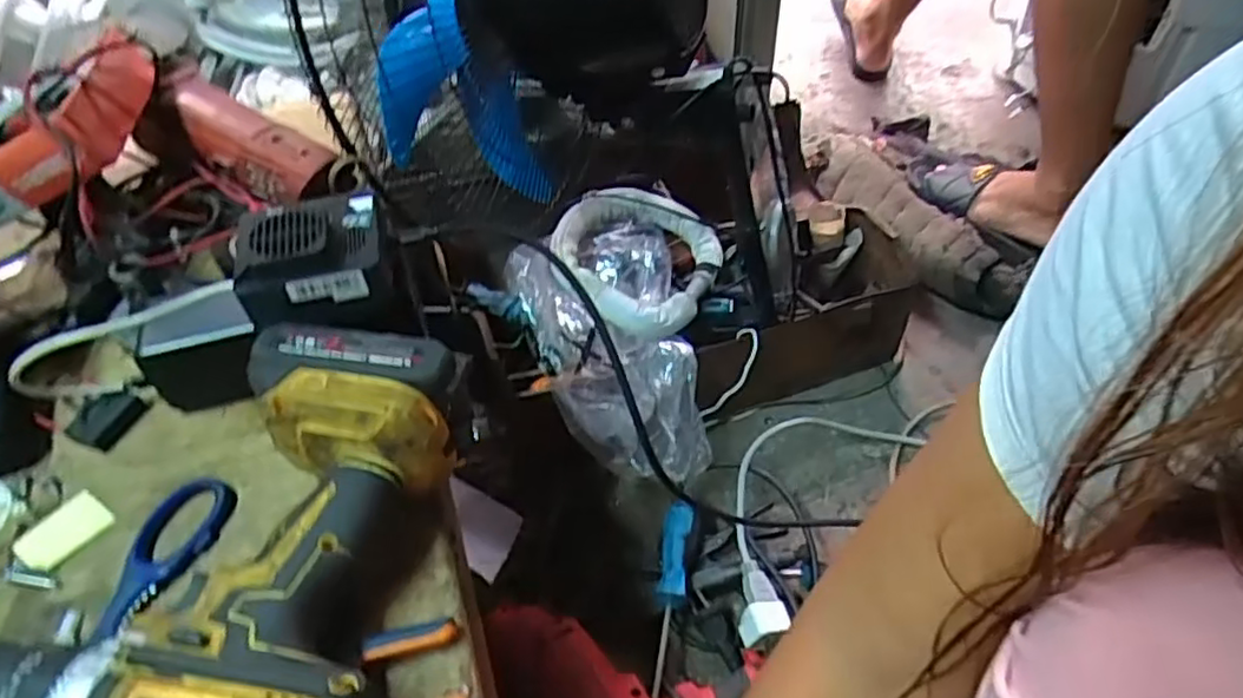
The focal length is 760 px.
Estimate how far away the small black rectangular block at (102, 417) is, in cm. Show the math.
Edge pixels: (131, 389), (80, 444)
Actual span ≈ 4.4 cm
Span in the image = √((131 - 80)² + (444 - 389)²) = 75 px
Depth = focal length × actual span / span in the image = 760 × 4.4 / 75 = 44.6 cm
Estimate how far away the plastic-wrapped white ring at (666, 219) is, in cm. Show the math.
Edge pixels: (581, 198), (696, 314)
Actual span ≈ 17.1 cm
Span in the image = √((696 - 581)² + (314 - 198)²) = 163 px
Depth = focal length × actual span / span in the image = 760 × 17.1 / 163 = 79.7 cm
